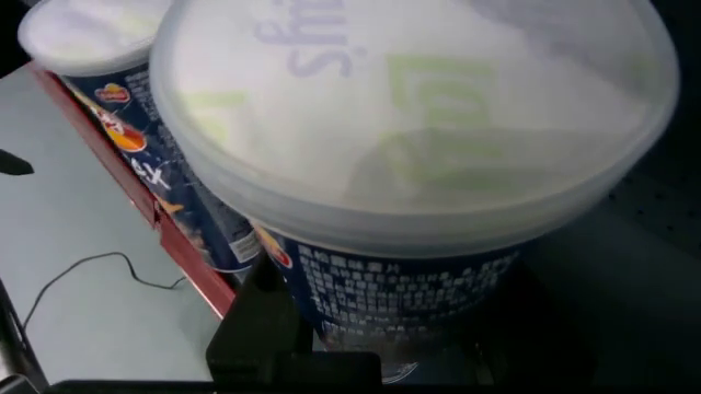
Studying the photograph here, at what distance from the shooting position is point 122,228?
4.515 ft

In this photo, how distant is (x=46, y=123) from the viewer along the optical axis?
166.9cm

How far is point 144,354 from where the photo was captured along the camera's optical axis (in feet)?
3.80

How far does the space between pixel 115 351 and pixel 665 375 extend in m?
1.39

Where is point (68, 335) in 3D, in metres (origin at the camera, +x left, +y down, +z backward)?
(0.929, 0.462, -1.202)

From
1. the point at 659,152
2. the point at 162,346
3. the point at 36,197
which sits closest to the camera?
the point at 659,152

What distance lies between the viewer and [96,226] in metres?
1.39

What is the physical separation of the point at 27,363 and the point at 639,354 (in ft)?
2.08

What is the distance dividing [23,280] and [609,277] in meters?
1.72

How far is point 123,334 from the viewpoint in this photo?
1192mm

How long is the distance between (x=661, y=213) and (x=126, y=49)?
391 millimetres

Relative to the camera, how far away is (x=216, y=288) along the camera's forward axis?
0.970 ft

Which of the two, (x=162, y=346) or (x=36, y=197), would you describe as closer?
(x=162, y=346)

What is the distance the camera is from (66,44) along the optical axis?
123 millimetres

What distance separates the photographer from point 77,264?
1.32m

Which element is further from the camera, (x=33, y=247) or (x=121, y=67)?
(x=33, y=247)

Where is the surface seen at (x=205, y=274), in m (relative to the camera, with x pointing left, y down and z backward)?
(0.119, 0.065, -0.302)

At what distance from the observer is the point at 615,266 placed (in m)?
0.30

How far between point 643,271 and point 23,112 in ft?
7.62

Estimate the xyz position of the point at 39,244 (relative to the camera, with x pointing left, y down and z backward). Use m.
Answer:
(1.163, 0.180, -1.364)

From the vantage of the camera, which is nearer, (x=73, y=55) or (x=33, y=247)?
(x=73, y=55)

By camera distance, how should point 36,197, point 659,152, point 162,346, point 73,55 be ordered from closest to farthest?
point 73,55 < point 659,152 < point 162,346 < point 36,197

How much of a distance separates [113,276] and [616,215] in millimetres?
1476
